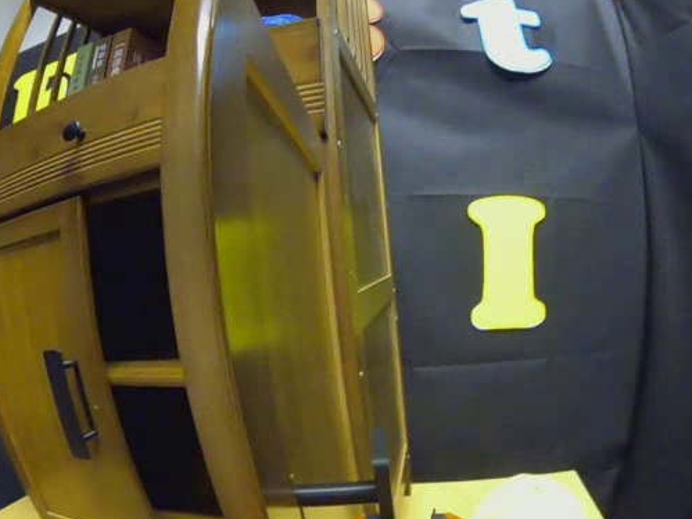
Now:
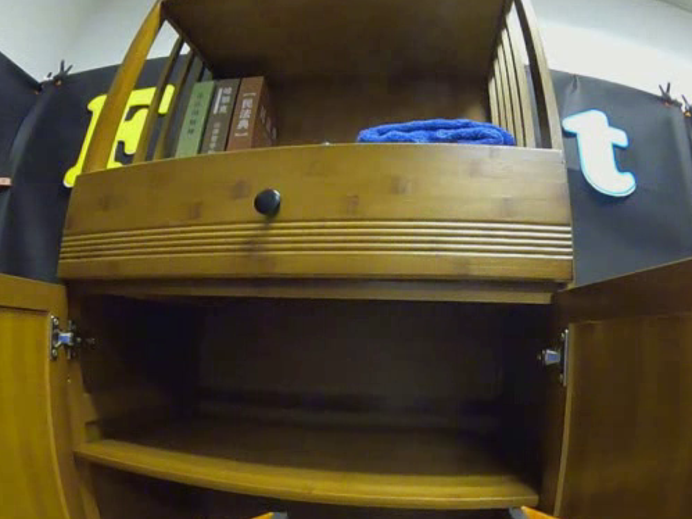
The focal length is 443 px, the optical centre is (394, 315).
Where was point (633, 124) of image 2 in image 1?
[548, 6]
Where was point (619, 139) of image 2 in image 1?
[529, 20]
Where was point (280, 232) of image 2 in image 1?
[87, 151]
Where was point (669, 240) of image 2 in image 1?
[599, 109]
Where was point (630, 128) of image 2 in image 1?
[544, 9]
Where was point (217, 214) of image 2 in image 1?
[48, 150]
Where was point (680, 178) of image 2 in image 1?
[609, 51]
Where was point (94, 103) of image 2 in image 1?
[19, 82]
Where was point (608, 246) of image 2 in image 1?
[526, 119]
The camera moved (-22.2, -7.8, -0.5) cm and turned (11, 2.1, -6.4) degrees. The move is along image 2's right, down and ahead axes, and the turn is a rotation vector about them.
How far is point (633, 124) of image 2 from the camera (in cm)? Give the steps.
Same point in image 1: (548, 6)
Lens distortion: too large to triangulate
Depth ≈ 104.0 cm
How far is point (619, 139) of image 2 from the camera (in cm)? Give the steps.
Same point in image 1: (529, 20)
Lens distortion: too large to triangulate
Depth ≈ 101.9 cm
